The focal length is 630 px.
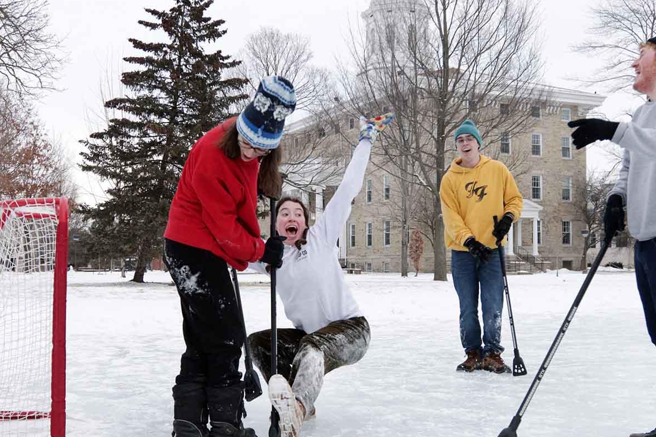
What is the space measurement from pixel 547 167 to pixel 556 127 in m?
2.76

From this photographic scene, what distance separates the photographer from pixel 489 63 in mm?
19777

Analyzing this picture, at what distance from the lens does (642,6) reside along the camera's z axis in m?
27.1

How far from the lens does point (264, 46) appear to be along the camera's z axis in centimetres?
2528

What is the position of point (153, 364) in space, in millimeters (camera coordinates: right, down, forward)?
(-1464, 1224, 5178)

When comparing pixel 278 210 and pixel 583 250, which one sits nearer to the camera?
pixel 278 210

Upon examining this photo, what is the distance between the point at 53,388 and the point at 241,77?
920 inches

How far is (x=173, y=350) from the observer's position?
5961 millimetres

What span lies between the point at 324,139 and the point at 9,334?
62.1 ft

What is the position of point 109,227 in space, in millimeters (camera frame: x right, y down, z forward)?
(-7090, 272, 20051)

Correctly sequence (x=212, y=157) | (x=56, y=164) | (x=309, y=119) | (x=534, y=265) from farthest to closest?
(x=534, y=265)
(x=56, y=164)
(x=309, y=119)
(x=212, y=157)

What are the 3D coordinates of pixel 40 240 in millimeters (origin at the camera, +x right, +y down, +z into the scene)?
(-1601, 123, 3412)

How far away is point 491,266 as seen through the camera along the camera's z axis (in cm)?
518

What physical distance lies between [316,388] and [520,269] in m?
33.8

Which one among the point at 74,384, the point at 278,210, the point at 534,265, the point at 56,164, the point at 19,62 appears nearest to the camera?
the point at 278,210

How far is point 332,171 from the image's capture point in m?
24.5

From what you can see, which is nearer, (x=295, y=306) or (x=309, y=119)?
(x=295, y=306)

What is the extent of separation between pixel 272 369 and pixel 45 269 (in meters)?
1.46

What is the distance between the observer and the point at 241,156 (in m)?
2.86

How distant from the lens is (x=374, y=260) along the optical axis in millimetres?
42451

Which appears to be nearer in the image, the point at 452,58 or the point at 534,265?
the point at 452,58

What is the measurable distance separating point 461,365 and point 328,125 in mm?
17004

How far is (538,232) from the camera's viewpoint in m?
41.1
